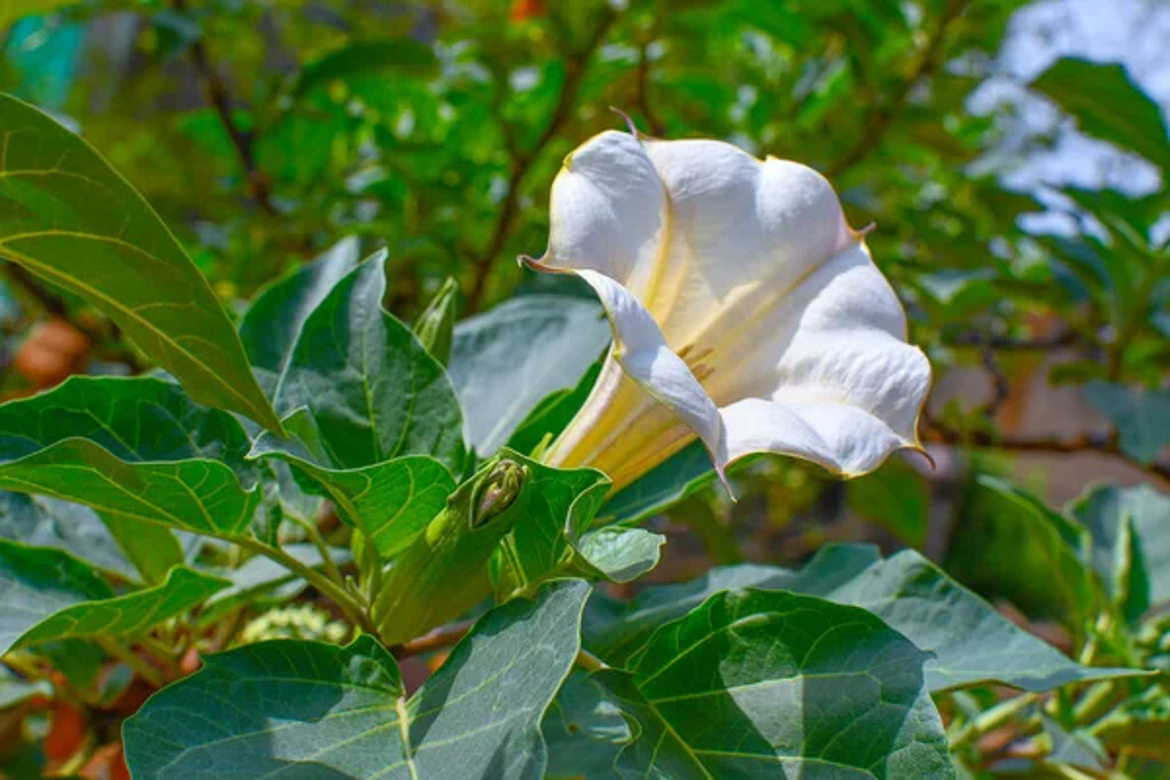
<question>How far from the camera would you say the plant stem at (529, 156) is? A rough figure will do.</question>
<answer>604 millimeters.</answer>
<question>Tell me how far it is between the sunlit leaf at (886, 597) and the green calyx at (451, 554). A rough figure will do.</question>
<answer>113 millimeters.</answer>
<question>Tell me how far it is between the plant stem at (529, 156) and the white trumpet flower at (730, 311). A rough figure will do.</question>
<answer>234 millimeters.</answer>
<question>How far is the surface at (882, 420) from the surface at (543, 377)? A rough figure will do.</question>
<answer>114 millimeters.</answer>
<question>So how far away from us is the white trumpet flower at (730, 311) in this picture? A rough figure will do.</question>
<answer>388 millimeters.</answer>
<question>Depth of the sunlit leaf at (886, 597) from the viewer? A rough figure will do.</question>
<answer>385 millimeters.</answer>
